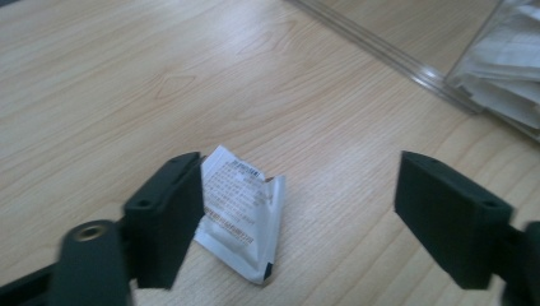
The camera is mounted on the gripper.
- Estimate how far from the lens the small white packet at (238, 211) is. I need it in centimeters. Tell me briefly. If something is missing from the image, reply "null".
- Maybe 13.7 centimeters.
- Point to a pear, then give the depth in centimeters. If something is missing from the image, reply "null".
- null
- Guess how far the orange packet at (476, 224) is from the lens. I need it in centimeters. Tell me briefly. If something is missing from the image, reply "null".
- null
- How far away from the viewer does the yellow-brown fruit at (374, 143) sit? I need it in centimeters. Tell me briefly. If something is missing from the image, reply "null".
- null
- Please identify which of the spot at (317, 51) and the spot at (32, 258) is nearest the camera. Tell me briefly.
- The spot at (32, 258).
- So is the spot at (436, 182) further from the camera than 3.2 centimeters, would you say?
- yes
